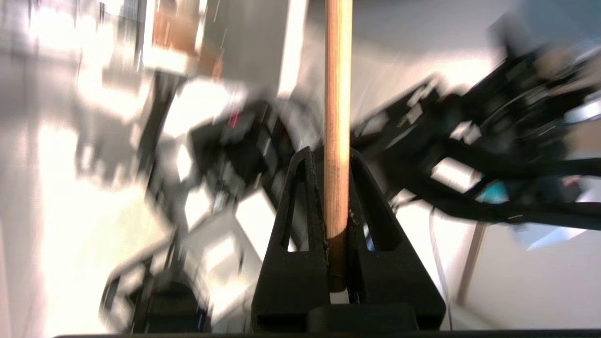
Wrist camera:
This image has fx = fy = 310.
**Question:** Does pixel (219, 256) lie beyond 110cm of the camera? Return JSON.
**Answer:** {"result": false}

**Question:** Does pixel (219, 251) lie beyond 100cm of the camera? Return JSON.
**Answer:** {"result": false}

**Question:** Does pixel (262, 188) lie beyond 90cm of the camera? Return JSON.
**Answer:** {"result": false}

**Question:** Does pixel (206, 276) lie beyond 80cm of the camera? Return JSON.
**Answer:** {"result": false}

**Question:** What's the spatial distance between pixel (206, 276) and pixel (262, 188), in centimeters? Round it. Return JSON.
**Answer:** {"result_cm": 17}

